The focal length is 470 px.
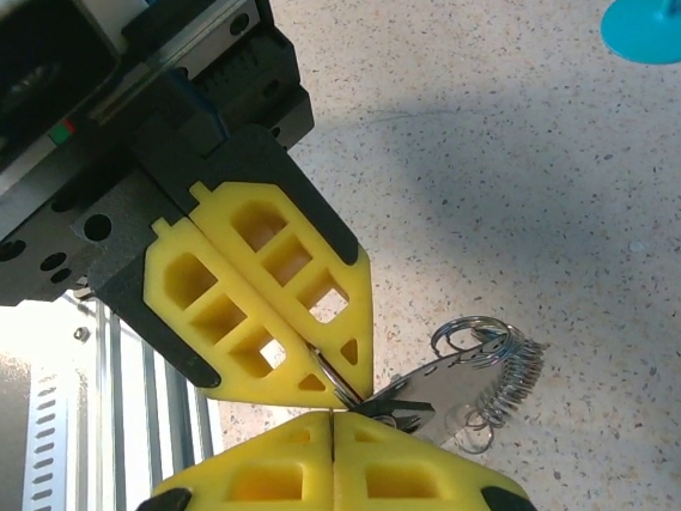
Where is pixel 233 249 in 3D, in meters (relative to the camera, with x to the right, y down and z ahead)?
(-0.024, -0.001, 0.107)

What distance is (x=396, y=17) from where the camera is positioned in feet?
1.364

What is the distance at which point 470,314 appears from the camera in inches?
11.39

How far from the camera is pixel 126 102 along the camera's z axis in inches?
4.11

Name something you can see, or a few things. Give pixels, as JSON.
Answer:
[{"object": "silvery coiled stretch", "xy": [504, 378]}]

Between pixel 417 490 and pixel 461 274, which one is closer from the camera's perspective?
pixel 417 490

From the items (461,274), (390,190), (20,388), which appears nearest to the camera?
(461,274)

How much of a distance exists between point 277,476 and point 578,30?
391 millimetres

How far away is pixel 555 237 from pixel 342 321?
0.225 metres

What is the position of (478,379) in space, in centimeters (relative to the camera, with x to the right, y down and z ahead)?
(3.9, 3.5, 13.3)

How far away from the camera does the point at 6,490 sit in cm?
33.9

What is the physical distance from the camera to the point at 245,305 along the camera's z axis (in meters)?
0.107

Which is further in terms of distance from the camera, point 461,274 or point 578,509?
point 461,274

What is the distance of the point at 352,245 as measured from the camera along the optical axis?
11.3cm

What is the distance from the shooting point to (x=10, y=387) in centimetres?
37.9

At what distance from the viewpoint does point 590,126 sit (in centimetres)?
31.6

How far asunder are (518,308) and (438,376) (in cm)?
17.9

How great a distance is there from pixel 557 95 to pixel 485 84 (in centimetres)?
5.2
